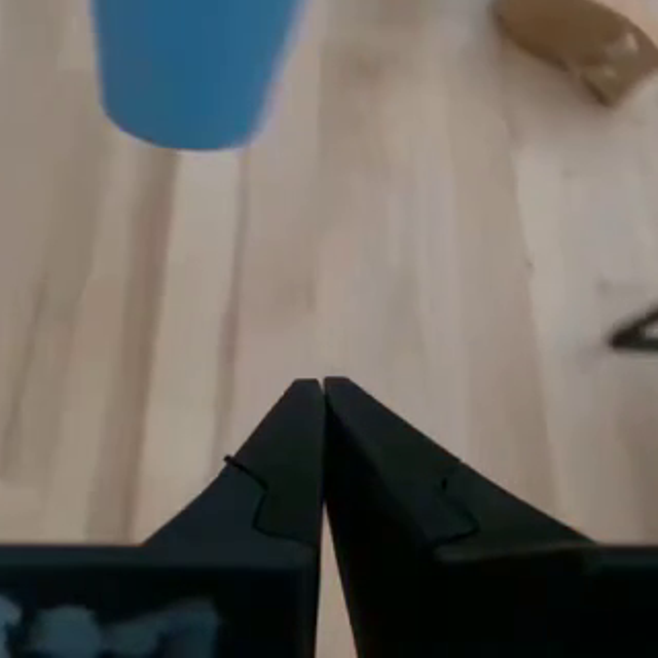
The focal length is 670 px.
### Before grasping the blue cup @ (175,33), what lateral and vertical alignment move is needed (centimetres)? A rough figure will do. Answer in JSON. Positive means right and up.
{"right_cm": -3, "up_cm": 6}

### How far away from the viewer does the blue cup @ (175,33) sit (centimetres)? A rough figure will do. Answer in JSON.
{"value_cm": 19}

